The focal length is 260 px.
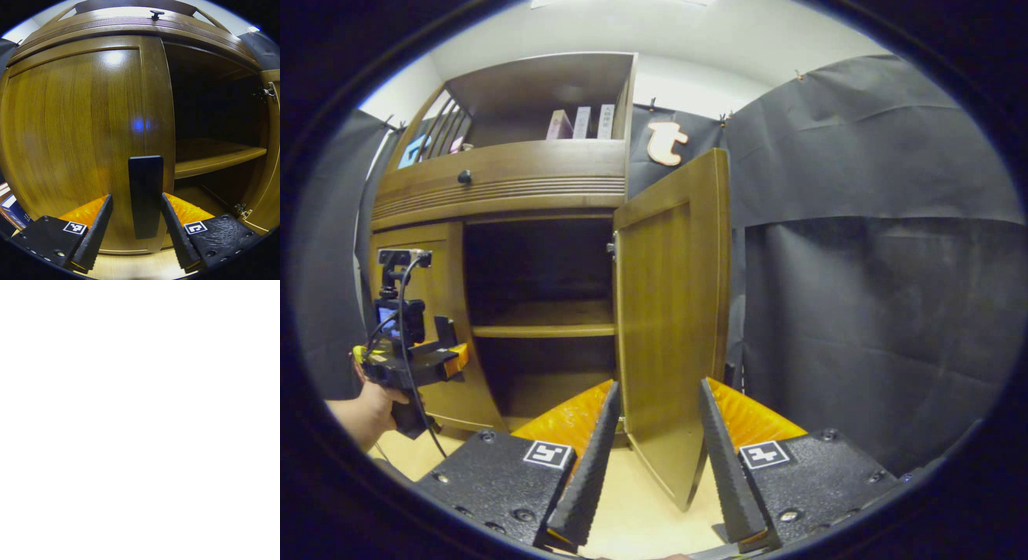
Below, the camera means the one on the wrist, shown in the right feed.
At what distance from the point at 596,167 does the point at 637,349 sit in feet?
1.144

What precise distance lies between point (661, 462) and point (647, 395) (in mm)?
119

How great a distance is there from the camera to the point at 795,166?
31.45 inches

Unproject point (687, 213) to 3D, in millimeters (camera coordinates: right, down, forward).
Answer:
(25, -56, 179)

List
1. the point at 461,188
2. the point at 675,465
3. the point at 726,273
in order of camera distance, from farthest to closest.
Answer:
1. the point at 461,188
2. the point at 675,465
3. the point at 726,273

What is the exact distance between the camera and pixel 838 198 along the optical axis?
2.129 feet

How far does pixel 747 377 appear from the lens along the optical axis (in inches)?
41.93

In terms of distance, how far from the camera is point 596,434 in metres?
0.082

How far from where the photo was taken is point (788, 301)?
84.1 cm

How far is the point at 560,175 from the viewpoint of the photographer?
0.377 m

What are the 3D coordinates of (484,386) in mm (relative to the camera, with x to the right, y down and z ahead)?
(-331, 230, 360)

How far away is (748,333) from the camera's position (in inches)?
43.61

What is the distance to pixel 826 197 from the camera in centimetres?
69.2

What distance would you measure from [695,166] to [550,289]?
679 mm

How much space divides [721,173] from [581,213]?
1.015 ft

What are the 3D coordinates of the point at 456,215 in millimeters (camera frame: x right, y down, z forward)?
(-348, -133, 327)

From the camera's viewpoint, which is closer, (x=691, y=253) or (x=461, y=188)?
(x=691, y=253)

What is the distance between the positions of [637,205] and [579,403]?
24.7 centimetres

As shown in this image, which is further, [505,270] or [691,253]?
[505,270]

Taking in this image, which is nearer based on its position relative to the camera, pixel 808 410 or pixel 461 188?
pixel 461 188

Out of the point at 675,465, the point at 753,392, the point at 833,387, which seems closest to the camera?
the point at 675,465

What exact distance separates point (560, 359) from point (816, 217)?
106.6 cm

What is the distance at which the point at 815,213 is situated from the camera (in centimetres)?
74.0
